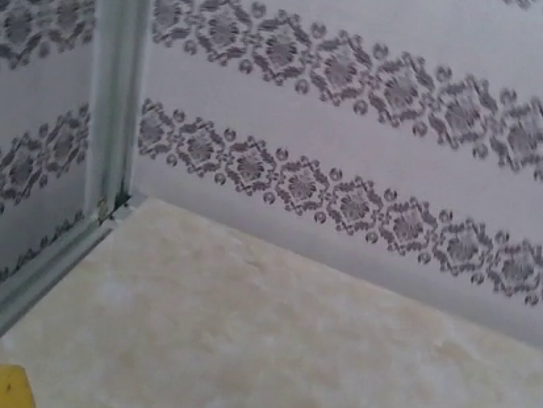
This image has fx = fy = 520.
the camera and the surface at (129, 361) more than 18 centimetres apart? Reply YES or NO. YES
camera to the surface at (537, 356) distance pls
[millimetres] Maybe 528 millimetres.
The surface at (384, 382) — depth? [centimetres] About 45.4 centimetres from the camera.
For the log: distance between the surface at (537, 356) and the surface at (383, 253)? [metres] Best guess: 0.190 metres.
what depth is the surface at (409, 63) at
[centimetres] About 46.3 centimetres from the camera.
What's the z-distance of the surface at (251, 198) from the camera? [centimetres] Close to 58.1 centimetres.
